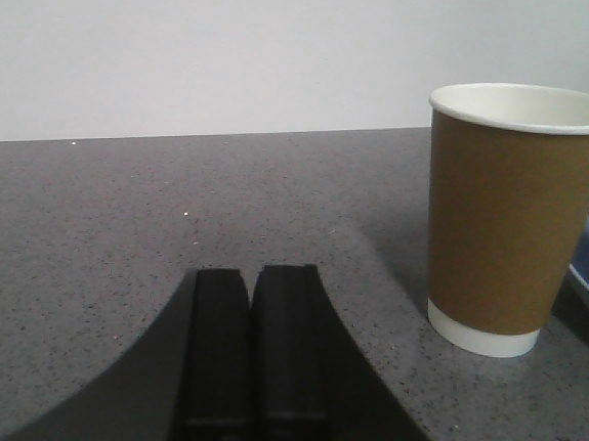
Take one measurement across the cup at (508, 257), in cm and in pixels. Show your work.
Real size ≈ 14.9 cm
Endpoints: (507, 357), (510, 84)
Size in the image = sqrt((510 - 507)^2 + (357 - 84)^2) = 273 px
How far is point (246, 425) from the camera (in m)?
0.071
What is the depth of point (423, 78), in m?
0.648
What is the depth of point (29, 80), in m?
0.597
